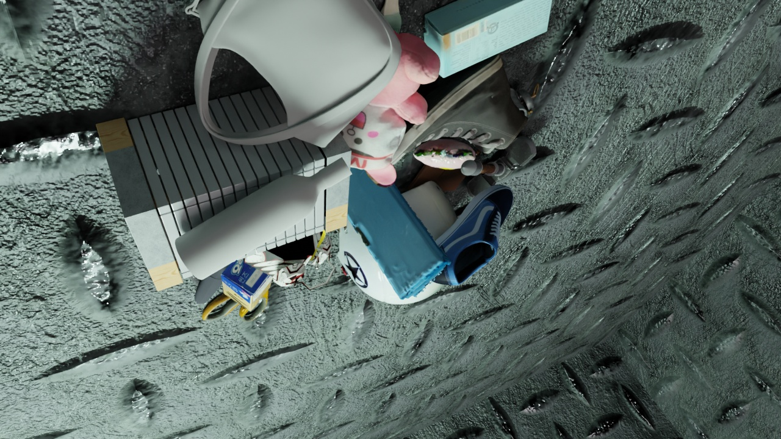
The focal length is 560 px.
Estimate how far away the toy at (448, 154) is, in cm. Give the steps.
Edge pixels: (413, 154), (475, 154)
Real span ≈ 10.5 cm
Span in pixels = 475 - 413 = 62 px
Distance = focal length * real span / span in pixels = 560 * 10.5 / 62 = 94.8 cm
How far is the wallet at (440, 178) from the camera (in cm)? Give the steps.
Edge pixels: (406, 190), (465, 177)
Real span ≈ 11.2 cm
Span in pixels = sqrt((465 - 406)^2 + (190 - 177)^2) = 60 px
Distance = focal length * real span / span in pixels = 560 * 11.2 / 60 = 104.5 cm
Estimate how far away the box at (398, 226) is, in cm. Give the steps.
Edge pixels: (352, 170), (427, 284)
Real span ≈ 20.7 cm
Span in pixels = sqrt((427 - 352)^2 + (284 - 170)^2) = 136 px
Distance = focal length * real span / span in pixels = 560 * 20.7 / 136 = 85.2 cm
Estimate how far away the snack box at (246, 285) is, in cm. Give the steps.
Edge pixels: (224, 270), (263, 297)
Real span ≈ 7.3 cm
Span in pixels = sqrt((263 - 224)^2 + (297 - 270)^2) = 47 px
Distance = focal length * real span / span in pixels = 560 * 7.3 / 47 = 87.0 cm
